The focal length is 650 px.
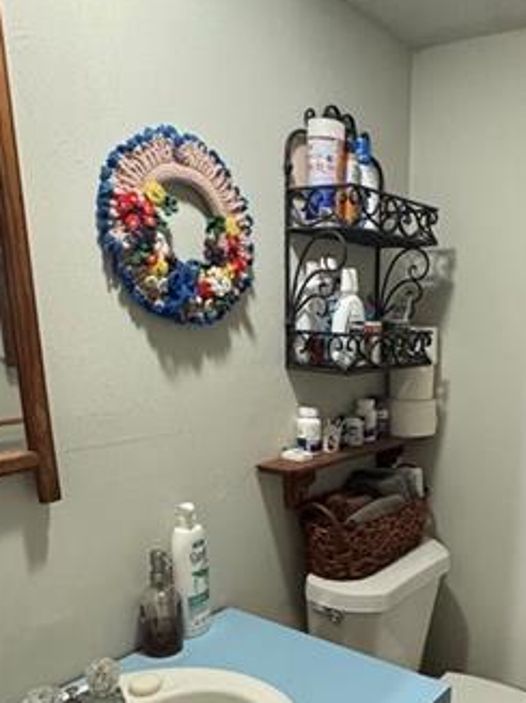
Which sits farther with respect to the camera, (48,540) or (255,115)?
(255,115)

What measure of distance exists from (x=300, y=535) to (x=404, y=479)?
1.18 feet

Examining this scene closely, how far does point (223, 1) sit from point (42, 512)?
1.00m

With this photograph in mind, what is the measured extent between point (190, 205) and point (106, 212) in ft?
0.62

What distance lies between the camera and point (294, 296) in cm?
157

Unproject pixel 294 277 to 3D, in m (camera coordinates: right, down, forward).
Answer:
(0.09, -0.15, 1.58)

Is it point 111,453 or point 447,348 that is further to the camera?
point 447,348

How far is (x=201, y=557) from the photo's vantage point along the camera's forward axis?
4.30 feet

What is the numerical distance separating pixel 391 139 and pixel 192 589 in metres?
1.27

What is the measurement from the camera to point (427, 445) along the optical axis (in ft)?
6.22

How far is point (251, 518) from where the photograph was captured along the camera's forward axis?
1.49 meters

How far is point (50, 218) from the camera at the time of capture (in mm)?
1200

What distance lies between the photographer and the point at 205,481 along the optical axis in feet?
4.62

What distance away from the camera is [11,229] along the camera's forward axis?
113cm

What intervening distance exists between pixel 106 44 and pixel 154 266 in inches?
13.4

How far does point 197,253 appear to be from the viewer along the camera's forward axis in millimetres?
1391

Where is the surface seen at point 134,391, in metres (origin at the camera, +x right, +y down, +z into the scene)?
(-0.22, 0.09, 1.30)

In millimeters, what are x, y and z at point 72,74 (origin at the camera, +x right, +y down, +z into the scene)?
(-274, -403, 1235)

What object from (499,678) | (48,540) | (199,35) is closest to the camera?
(48,540)

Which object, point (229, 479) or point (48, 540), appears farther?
point (229, 479)

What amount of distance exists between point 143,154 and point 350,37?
0.71 meters

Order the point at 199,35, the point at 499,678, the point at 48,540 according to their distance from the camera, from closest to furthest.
1. the point at 48,540
2. the point at 199,35
3. the point at 499,678

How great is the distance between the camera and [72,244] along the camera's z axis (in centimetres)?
122
